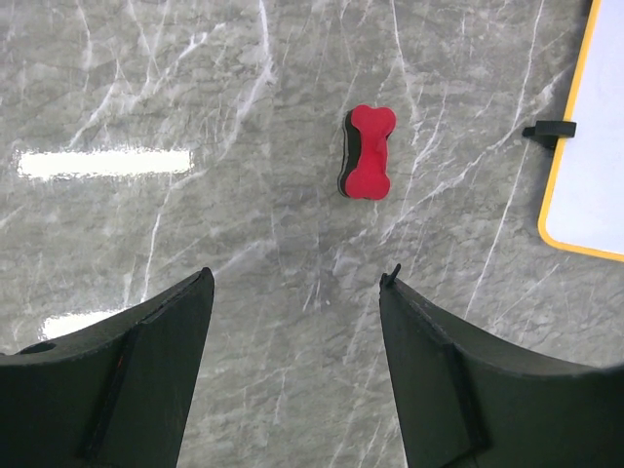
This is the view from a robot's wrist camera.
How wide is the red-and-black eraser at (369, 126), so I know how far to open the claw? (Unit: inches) 1.4
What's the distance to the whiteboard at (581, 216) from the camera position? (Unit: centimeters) 33.1
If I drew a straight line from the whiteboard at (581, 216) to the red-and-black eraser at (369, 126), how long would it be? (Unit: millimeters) 208
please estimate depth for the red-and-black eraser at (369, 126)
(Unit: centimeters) 29.2
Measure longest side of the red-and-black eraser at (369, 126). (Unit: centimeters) 7.0
